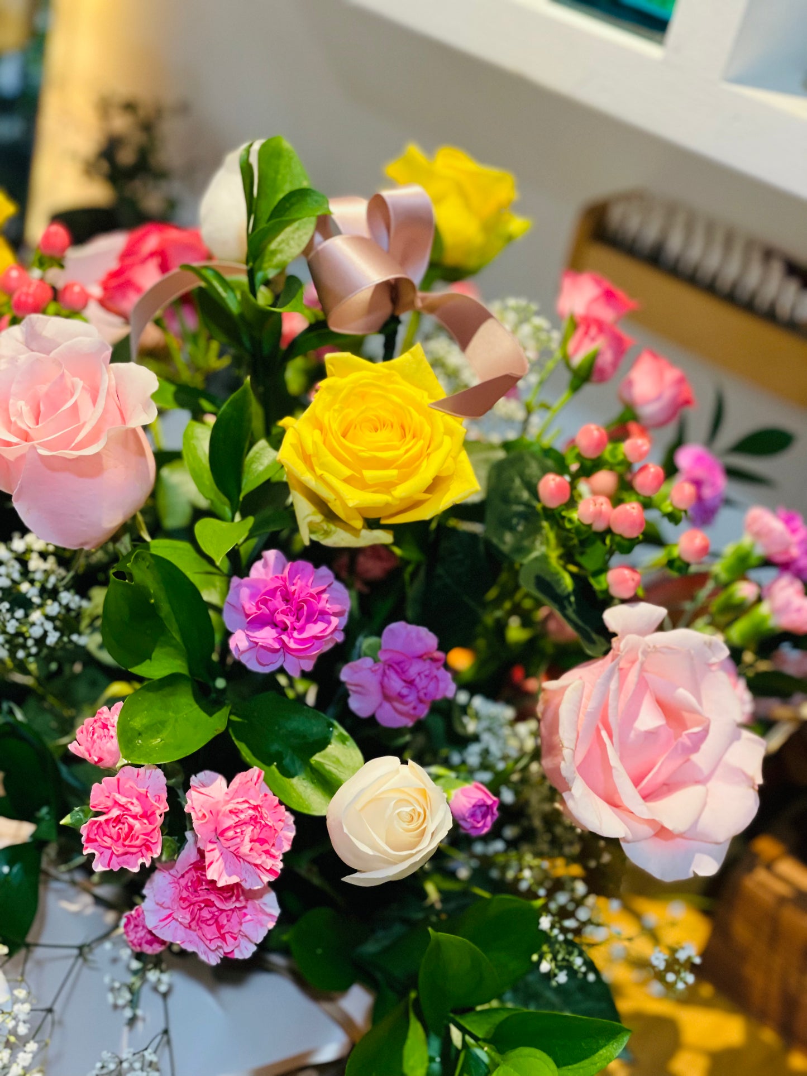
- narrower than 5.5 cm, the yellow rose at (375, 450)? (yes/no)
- no
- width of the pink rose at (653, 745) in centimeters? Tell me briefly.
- About 7.6 cm.
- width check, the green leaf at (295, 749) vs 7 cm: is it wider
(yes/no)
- no
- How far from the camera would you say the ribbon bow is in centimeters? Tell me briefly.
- The depth is 61.2 cm.
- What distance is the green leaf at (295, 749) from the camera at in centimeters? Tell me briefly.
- 55.1 cm, roughly.
